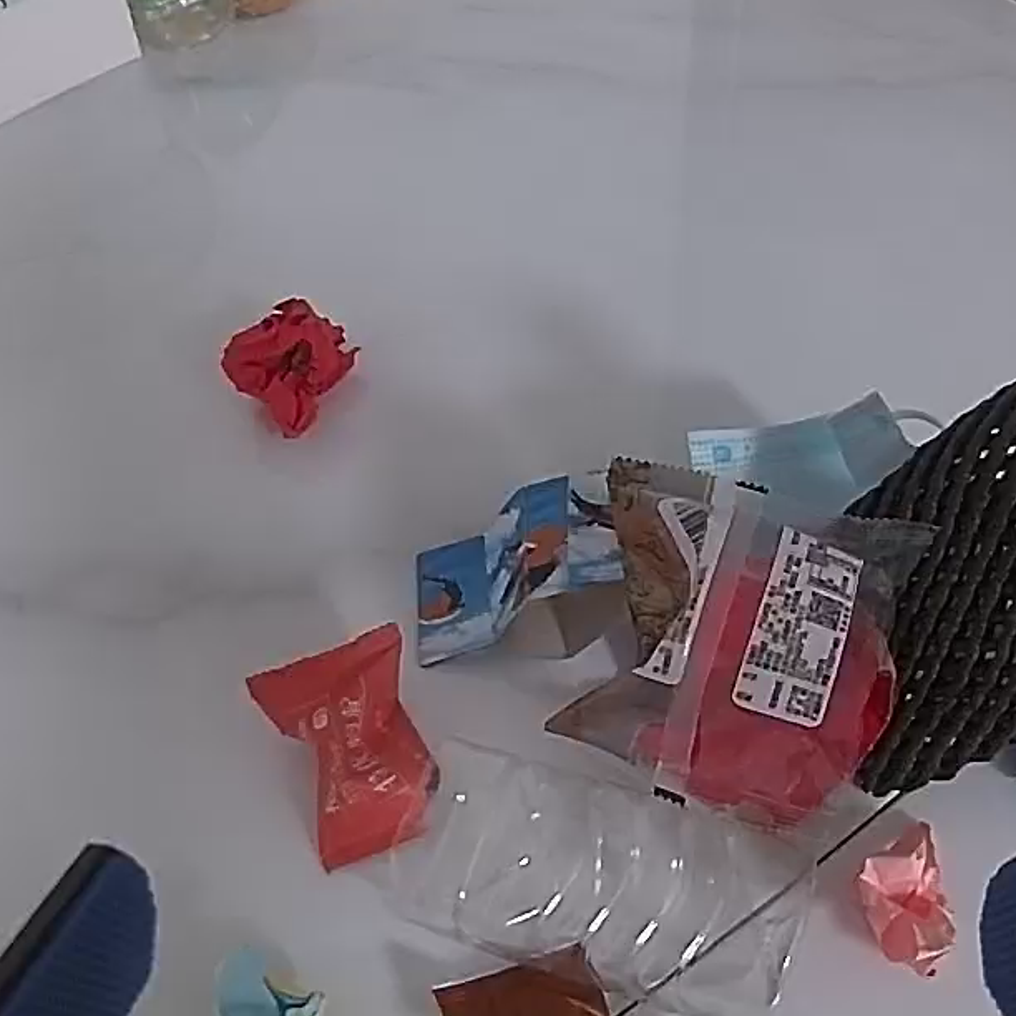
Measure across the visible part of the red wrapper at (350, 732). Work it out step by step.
Actual span ~ 7.1 cm
Edge pixels: (320, 653), (394, 845)
Span in the image = sqrt((394 - 320)**2 + (845 - 653)**2) = 206 px
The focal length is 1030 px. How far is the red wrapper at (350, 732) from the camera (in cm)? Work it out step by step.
Depth = focal length * actual span / span in the image = 1030 * 7.1 / 206 = 35.5 cm
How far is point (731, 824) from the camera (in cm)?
34.9
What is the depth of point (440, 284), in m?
0.492
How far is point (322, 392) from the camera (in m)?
0.452
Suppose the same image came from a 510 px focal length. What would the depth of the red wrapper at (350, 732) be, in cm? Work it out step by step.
Depth = focal length * actual span / span in the image = 510 * 7.1 / 206 = 17.6 cm
